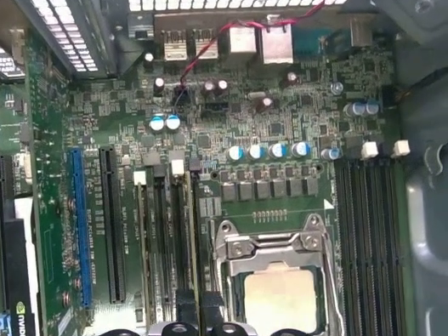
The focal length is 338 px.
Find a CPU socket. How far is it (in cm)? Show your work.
Position in the image: (279, 292)
Endpoints: (219, 287), (334, 279)
Apparent span = √((334 - 219)² + (287 - 279)²) = 115 px
True span ≈ 7.1 cm
Distance = focal length · true span / apparent span = 338 · 7.1 / 115 = 20.9 cm
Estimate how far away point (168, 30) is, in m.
0.19
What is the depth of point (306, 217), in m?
0.21
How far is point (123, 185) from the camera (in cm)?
20.1
